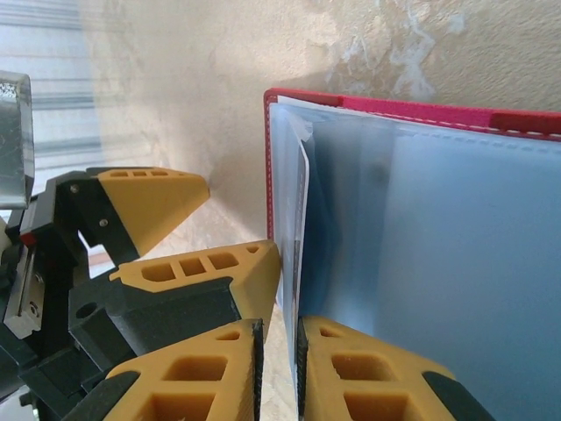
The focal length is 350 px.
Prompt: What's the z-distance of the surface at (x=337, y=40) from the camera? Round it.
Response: 0.11 meters

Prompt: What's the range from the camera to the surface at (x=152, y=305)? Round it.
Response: 0.10 meters

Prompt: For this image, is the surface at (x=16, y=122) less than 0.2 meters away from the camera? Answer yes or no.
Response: Yes

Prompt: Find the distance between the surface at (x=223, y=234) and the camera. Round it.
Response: 0.22 meters

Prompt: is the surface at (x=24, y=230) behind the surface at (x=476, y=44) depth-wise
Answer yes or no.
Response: Yes

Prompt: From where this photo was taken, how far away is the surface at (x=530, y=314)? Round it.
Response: 0.08 meters

